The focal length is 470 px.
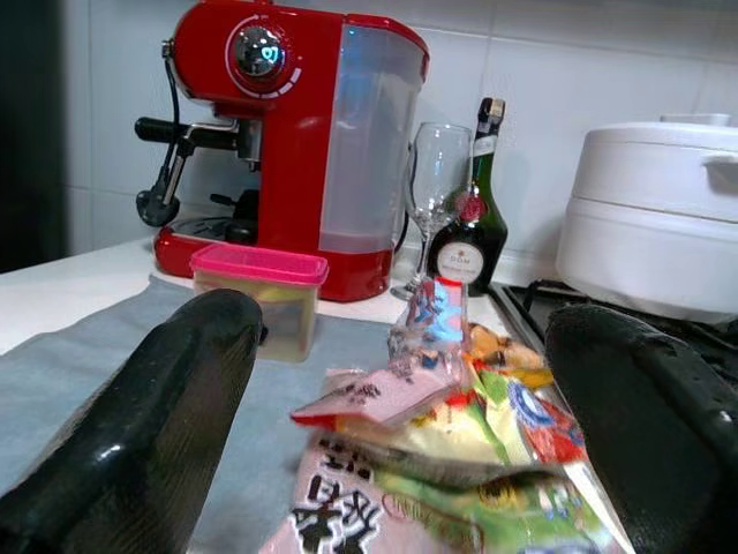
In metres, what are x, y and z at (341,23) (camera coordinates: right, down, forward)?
(-0.025, -0.225, 0.423)

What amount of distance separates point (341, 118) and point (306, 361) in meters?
0.246

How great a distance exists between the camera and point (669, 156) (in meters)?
0.404

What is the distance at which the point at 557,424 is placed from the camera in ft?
0.604

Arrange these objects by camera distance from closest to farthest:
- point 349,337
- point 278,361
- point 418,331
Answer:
point 418,331 < point 278,361 < point 349,337

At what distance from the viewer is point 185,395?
6.4cm

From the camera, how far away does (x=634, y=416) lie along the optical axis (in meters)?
0.073

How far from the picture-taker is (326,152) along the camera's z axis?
454 mm

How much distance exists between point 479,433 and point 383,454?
3.7cm

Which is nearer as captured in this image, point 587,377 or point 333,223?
point 587,377

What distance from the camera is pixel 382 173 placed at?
19.18 inches

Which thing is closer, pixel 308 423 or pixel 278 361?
pixel 308 423

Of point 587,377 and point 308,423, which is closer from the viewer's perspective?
point 587,377

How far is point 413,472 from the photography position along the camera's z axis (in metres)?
0.179

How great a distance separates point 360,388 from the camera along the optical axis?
0.584 feet

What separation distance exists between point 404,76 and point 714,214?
12.10 inches

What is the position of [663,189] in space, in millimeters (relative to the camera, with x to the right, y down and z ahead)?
(259, -72, 408)

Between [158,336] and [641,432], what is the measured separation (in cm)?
7.6

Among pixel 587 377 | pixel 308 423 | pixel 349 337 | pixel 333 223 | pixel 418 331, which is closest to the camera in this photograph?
pixel 587 377

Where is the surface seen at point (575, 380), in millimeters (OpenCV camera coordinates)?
(41, 22, 92)

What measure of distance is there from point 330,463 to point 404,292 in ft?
1.207

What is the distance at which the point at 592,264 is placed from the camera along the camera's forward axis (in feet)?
1.490

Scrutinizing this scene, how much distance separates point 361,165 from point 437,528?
36.3cm
